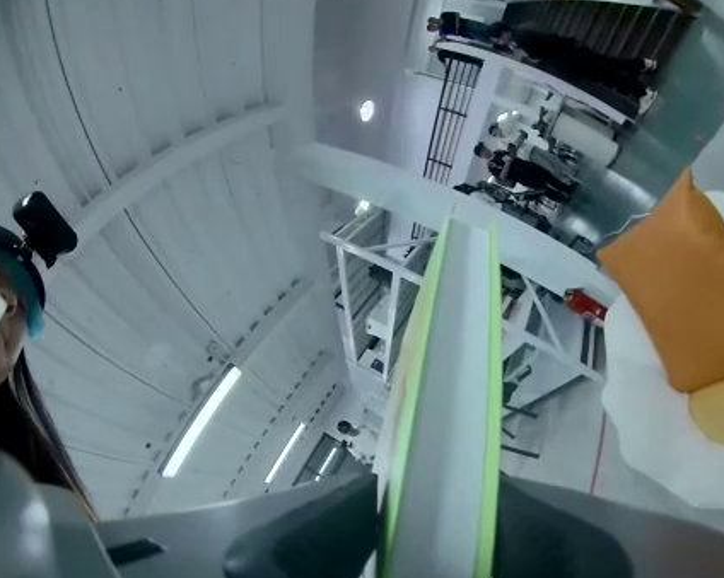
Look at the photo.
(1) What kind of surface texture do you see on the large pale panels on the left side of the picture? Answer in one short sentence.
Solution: The panels have long raised ridges running along them.
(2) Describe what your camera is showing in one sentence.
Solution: It is a tilted wide-angle view of a large indoor space with people in the background, a long object with bright green edges held by dark gripper fingers, an orange cushion on the right and part of a person's face on the left.
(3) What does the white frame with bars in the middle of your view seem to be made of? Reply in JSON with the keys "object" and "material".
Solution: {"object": "white frame", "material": "metal"}
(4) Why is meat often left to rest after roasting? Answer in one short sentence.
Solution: Resting helps the meat hold on to its juices when it is cut.
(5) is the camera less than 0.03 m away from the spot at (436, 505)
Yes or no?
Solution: No.
